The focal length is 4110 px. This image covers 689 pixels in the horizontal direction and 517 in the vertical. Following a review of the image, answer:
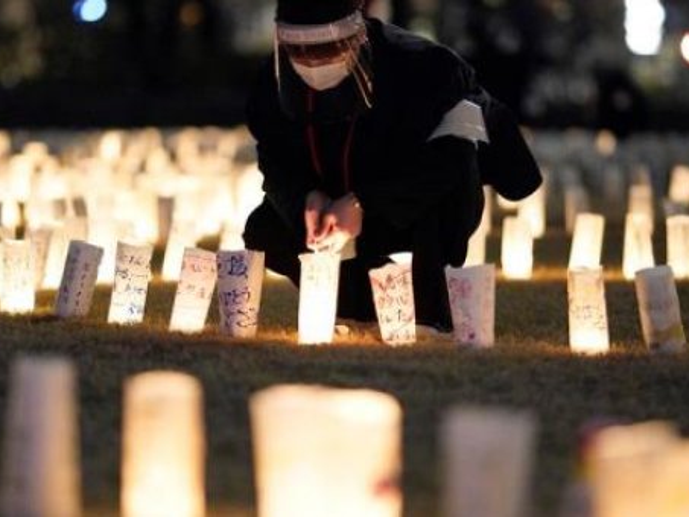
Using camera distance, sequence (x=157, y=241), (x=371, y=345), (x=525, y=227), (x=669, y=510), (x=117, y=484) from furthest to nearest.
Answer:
(x=157, y=241) > (x=525, y=227) > (x=371, y=345) > (x=117, y=484) > (x=669, y=510)

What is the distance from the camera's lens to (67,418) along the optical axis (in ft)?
27.1

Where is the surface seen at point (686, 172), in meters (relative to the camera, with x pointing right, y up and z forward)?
(2.47, 0.62, 29.69)

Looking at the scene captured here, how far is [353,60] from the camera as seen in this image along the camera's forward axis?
14.4 metres

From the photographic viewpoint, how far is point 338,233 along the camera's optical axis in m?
14.3

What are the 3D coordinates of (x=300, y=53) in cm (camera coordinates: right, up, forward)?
(-15, 71, 1420)

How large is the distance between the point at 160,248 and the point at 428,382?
9.74 metres

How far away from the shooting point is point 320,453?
814 centimetres

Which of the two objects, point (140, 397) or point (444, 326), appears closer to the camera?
point (140, 397)

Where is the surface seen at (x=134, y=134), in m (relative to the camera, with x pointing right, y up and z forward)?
(-2.25, 1.33, 44.09)

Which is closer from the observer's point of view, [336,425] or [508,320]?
[336,425]

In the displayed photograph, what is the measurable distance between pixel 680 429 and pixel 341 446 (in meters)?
3.47

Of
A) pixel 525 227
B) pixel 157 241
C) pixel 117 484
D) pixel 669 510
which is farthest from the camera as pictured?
pixel 157 241

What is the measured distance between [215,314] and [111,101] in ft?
130

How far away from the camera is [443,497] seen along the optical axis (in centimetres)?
963

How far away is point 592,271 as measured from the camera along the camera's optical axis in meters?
13.9

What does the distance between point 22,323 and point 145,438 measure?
6.55 m

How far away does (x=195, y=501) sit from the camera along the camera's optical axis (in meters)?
8.74

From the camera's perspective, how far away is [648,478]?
753 centimetres

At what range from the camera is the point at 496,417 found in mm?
7742

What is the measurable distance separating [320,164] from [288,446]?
685 cm

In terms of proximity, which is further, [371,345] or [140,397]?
[371,345]

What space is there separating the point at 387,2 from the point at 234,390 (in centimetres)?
3671
